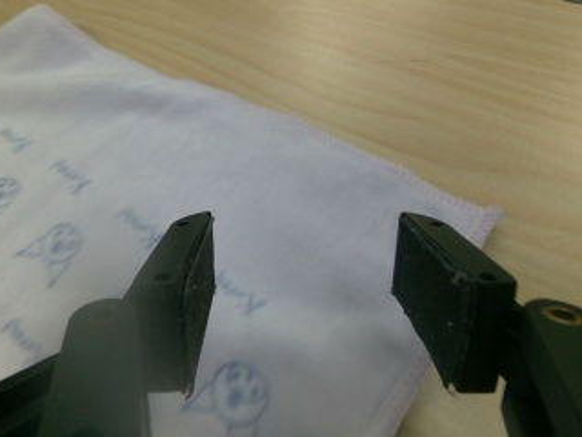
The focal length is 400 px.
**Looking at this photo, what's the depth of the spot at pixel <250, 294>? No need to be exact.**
0.15 m

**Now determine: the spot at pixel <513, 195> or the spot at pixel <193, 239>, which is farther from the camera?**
the spot at pixel <513, 195>

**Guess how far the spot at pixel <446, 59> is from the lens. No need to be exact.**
0.21 m

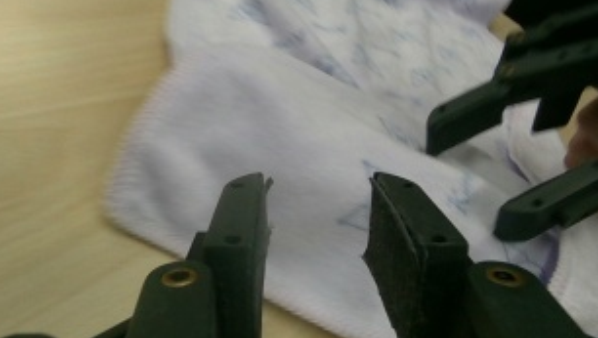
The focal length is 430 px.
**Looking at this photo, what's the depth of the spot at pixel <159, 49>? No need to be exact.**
0.22 m

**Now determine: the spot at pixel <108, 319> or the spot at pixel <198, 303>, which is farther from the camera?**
the spot at pixel <108, 319>

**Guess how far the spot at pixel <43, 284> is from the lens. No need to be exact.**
0.13 m

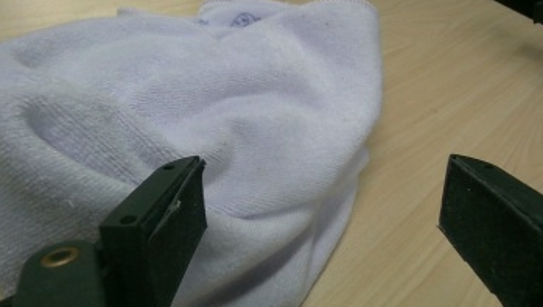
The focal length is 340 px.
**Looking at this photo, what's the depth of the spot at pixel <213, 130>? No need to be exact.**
0.14 m

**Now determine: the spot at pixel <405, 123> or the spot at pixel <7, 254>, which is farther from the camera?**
the spot at pixel <405, 123>

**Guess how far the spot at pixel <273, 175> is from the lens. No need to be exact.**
0.14 m

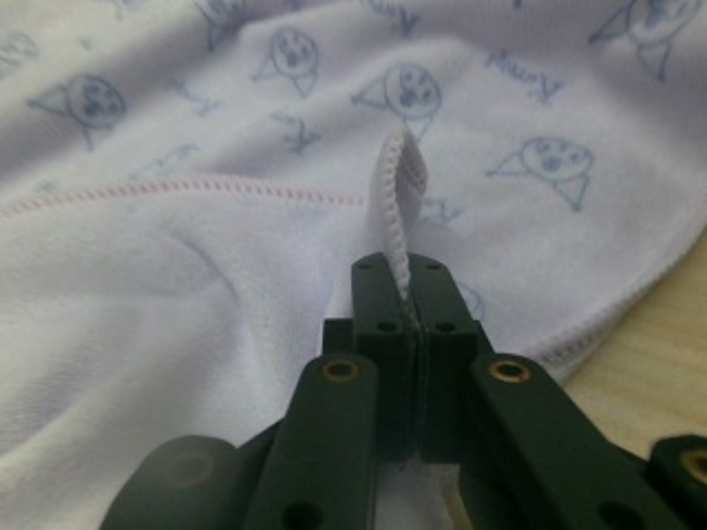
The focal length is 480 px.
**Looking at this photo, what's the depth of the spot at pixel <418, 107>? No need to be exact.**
0.16 m

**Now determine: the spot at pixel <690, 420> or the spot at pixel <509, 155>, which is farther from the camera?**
the spot at pixel <509, 155>

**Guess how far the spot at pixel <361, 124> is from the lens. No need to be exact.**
0.16 m

